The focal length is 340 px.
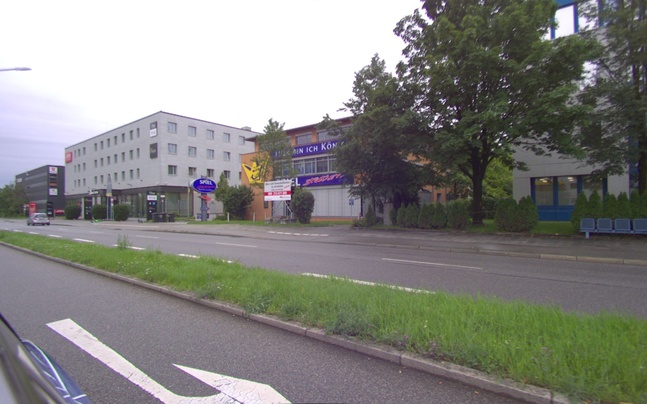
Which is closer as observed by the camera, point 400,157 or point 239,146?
point 400,157

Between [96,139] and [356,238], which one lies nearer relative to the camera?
[356,238]

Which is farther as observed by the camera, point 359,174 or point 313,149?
point 313,149

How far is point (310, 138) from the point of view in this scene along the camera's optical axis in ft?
122

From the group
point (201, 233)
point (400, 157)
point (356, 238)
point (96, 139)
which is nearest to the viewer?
point (356, 238)

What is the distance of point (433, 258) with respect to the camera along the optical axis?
35.2 feet

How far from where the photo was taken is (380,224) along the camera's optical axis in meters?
21.9

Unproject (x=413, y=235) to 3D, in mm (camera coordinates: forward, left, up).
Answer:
(17534, -4956, -1737)

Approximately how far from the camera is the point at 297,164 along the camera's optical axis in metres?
35.7

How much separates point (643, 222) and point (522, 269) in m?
8.18

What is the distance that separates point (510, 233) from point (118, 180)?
60534mm

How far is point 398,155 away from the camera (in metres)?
20.2

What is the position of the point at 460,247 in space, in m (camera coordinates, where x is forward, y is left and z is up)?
(12.74, -5.37, -1.72)

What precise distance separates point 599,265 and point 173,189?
165 ft

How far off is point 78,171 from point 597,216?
279 ft

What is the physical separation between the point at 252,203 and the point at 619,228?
33.2 metres

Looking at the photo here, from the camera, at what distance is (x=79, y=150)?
71129mm

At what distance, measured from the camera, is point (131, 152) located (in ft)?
182

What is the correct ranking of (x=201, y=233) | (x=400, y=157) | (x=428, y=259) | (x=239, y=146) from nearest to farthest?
(x=428, y=259) < (x=400, y=157) < (x=201, y=233) < (x=239, y=146)

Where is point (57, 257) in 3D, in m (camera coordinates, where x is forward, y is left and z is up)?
(10.09, 7.83, -1.64)

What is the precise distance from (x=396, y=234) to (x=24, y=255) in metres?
15.9

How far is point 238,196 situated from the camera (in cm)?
3645

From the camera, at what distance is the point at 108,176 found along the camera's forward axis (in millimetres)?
61109
